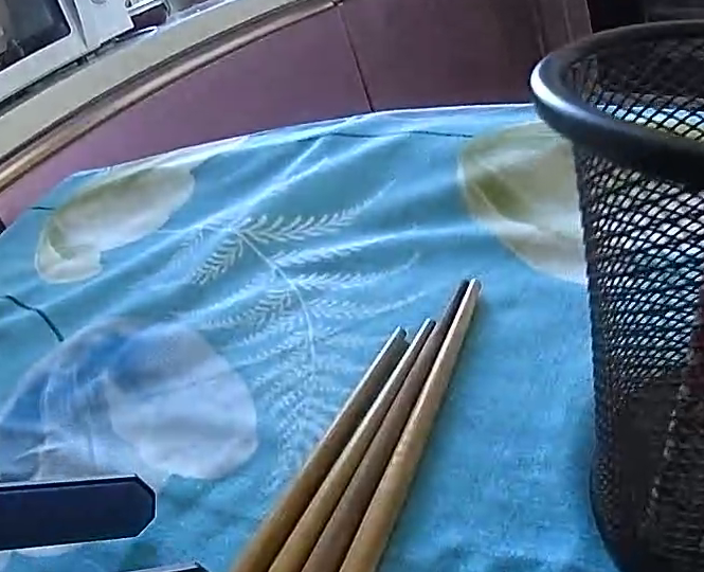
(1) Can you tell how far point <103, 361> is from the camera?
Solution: 257 mm
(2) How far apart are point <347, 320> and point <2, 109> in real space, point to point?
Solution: 817 mm
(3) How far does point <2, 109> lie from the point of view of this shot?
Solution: 818 mm
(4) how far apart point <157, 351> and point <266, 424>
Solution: 76 mm
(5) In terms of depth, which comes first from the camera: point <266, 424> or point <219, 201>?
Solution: point <266, 424>
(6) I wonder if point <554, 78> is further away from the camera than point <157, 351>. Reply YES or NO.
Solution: NO
